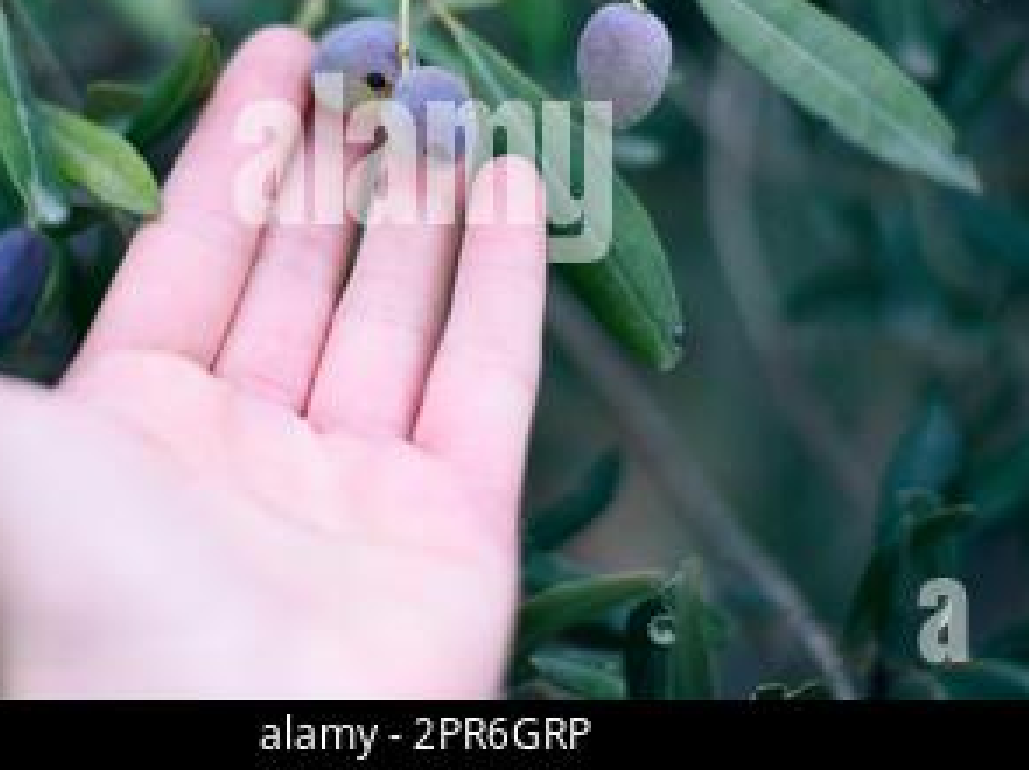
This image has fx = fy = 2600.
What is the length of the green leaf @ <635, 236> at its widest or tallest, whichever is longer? It's 0.061 meters long.
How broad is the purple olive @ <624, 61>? Around 0.013 meters, I'd say.
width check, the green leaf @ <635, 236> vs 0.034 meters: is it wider no
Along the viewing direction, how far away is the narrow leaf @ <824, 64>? Looks like 0.370 meters.
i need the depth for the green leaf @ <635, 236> Roughly 0.399 meters.
